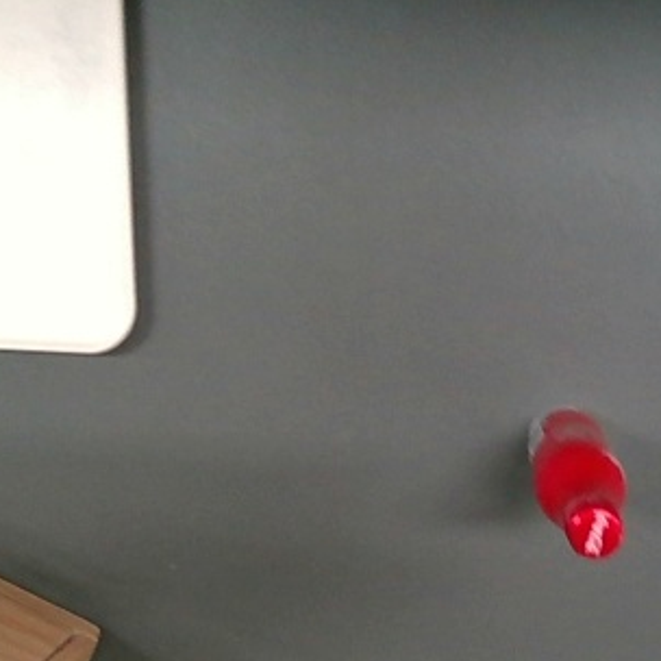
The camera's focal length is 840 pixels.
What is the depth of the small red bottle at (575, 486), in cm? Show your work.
Actual size: about 5.5 cm
Edges: (539, 507), (621, 461)
Apparent size = sqrt((621 - 539)^2 + (507 - 461)^2) = 94 px
Depth = focal length * actual size / apparent size = 840 * 5.5 / 94 = 49.1 cm
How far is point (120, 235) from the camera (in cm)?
57.2
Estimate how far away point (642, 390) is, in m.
0.59
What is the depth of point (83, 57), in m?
0.55
